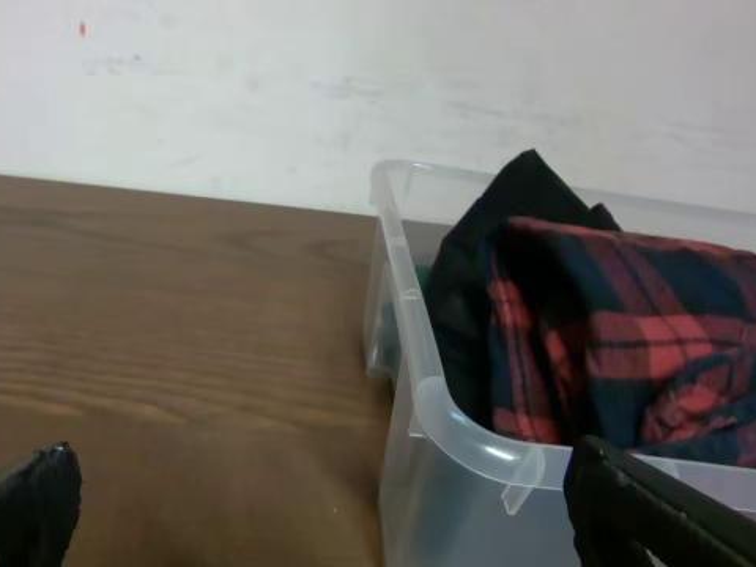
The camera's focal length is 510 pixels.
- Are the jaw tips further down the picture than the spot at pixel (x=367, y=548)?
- no
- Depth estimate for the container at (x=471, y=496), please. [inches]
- approx. 6.9 in
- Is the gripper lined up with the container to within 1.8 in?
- no
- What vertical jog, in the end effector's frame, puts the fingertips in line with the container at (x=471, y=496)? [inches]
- down 2.8 in
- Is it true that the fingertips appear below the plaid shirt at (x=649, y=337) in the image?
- yes
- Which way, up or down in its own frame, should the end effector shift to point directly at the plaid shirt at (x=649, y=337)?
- down
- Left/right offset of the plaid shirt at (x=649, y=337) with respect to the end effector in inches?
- right 5.3 in
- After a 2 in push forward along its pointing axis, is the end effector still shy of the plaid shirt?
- yes
